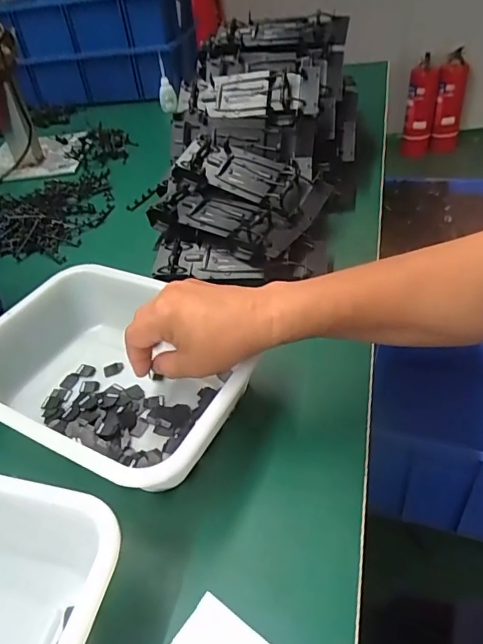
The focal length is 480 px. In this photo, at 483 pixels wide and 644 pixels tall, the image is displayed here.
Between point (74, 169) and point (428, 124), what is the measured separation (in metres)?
2.192

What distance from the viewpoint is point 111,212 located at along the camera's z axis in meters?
0.715

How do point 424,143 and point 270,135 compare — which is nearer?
point 270,135

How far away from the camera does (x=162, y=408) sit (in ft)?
1.372

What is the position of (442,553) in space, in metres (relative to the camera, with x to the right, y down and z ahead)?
(0.411, 0.476, 0.999)

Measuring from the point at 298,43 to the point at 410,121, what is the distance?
2029mm

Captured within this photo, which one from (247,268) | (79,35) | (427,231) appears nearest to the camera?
(247,268)

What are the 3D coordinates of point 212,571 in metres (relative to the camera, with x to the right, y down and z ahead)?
(-0.019, 0.164, 0.315)

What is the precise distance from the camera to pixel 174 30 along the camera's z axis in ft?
3.667

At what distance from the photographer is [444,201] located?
1.477 m

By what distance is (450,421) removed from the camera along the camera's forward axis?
33.70 inches

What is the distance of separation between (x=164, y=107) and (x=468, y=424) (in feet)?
2.964

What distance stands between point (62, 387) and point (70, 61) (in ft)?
3.146

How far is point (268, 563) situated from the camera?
31.7cm

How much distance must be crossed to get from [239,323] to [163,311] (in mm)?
55

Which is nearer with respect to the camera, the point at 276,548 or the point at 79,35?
the point at 276,548

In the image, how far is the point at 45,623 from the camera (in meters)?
0.298

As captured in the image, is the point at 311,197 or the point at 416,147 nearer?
the point at 311,197

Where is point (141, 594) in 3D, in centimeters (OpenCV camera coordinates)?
(-6.6, 18.0, 31.5)

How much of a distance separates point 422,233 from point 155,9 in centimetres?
88.9

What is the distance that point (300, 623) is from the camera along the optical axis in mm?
289

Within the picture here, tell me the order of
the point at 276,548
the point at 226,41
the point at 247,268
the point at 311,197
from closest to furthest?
the point at 276,548
the point at 247,268
the point at 311,197
the point at 226,41

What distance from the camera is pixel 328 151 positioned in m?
0.658
